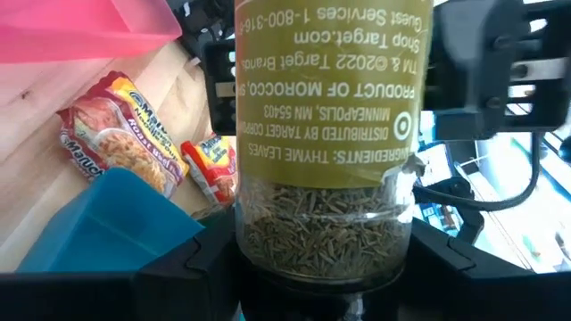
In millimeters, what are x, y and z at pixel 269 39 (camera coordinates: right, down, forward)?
(-4, -27, 62)

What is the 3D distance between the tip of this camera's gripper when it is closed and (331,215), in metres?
0.046

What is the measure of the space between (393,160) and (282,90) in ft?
0.098

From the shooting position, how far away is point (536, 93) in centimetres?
13.9

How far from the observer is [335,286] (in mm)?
65

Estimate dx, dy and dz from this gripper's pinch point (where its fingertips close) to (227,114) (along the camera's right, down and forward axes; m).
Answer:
(-0.048, -0.051, 0.077)

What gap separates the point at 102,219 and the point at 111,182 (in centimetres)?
4.8

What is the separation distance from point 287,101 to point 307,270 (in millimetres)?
38

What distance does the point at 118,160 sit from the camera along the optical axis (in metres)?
0.260

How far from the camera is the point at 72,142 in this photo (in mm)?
238

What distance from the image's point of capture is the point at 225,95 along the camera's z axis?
0.590 feet

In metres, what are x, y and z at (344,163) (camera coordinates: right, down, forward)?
(0.012, 0.000, 0.063)

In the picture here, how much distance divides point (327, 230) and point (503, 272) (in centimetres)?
3.5

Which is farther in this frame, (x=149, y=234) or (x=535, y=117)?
(x=149, y=234)

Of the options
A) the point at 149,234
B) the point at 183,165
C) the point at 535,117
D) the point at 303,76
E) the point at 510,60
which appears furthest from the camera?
the point at 183,165

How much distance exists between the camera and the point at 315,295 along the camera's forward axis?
66mm

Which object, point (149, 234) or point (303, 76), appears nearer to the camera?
point (303, 76)

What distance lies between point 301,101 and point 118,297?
46 millimetres

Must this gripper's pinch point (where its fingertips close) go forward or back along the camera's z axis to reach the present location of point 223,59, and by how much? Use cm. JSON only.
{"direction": "forward", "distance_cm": 7.0}

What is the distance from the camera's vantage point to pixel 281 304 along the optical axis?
0.226 feet

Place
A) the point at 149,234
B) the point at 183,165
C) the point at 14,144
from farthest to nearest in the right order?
1. the point at 183,165
2. the point at 149,234
3. the point at 14,144

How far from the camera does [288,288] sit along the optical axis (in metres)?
0.067

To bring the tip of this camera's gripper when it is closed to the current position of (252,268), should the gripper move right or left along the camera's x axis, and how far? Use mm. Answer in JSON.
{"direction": "left", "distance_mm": 19}

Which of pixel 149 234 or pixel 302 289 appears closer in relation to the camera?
pixel 302 289

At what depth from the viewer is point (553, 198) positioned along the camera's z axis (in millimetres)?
3020

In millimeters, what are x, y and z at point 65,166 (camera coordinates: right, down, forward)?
(-195, 3, 252)

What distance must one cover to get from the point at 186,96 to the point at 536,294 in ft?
1.636
